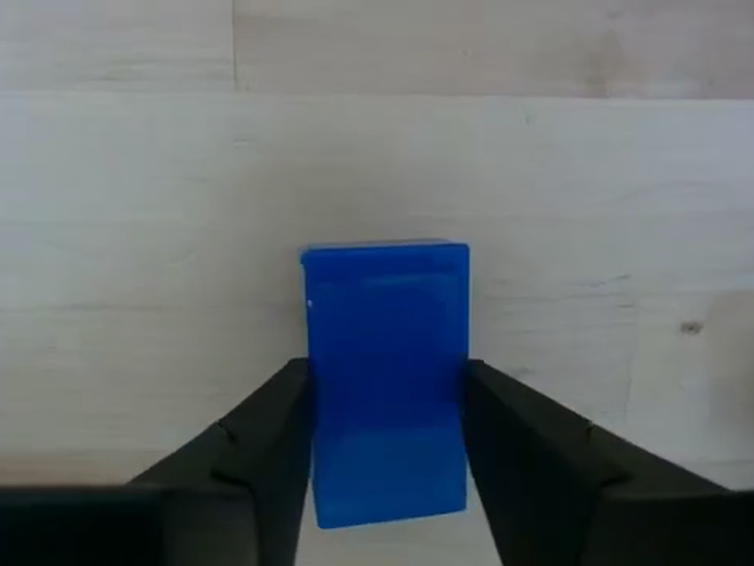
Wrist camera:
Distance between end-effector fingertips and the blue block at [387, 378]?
Estimated at 0.004 m.
